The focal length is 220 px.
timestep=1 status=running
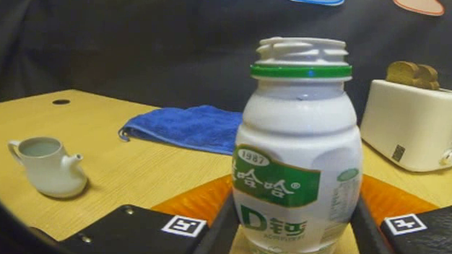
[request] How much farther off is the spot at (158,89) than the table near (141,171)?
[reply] 26.4 cm
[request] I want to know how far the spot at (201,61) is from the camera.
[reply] 48.4 cm
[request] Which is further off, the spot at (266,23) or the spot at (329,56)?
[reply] the spot at (266,23)
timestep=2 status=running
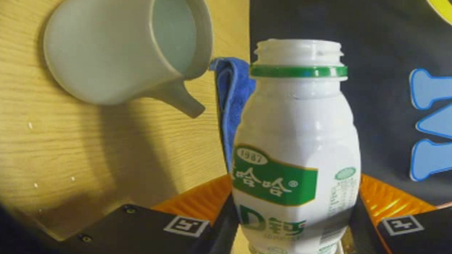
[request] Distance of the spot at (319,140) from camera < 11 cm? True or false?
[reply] true
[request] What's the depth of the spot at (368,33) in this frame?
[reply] 36.5 cm
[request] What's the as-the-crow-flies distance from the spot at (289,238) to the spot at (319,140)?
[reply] 6.0 cm
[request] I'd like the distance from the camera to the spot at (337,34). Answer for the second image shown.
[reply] 39.6 cm
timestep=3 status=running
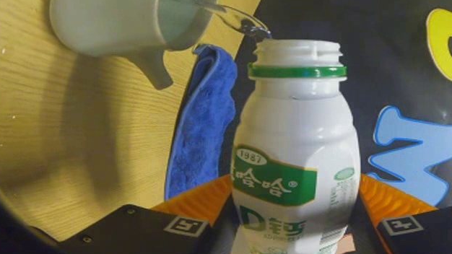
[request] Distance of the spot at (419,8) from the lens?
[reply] 27.1 cm
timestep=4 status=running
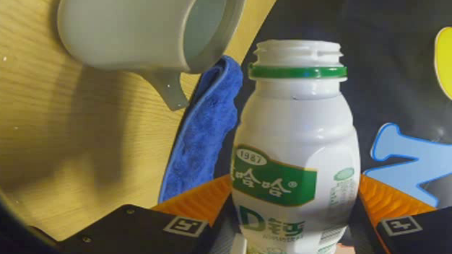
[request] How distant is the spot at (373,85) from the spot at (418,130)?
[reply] 17.5 cm
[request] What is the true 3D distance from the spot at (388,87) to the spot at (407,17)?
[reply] 20.8 cm
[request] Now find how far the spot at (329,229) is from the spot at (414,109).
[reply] 47.2 cm
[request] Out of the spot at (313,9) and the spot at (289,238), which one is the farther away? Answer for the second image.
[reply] the spot at (313,9)
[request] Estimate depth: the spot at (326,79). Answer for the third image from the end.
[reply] 7.5 cm
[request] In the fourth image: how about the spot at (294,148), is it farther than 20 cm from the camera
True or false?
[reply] false
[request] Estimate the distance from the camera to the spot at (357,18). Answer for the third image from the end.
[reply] 36.3 cm
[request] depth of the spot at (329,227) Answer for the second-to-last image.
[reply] 9.3 cm
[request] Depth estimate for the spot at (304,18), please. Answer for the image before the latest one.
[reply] 41.0 cm
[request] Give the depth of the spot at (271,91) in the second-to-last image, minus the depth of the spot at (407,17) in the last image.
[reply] -21.6 cm
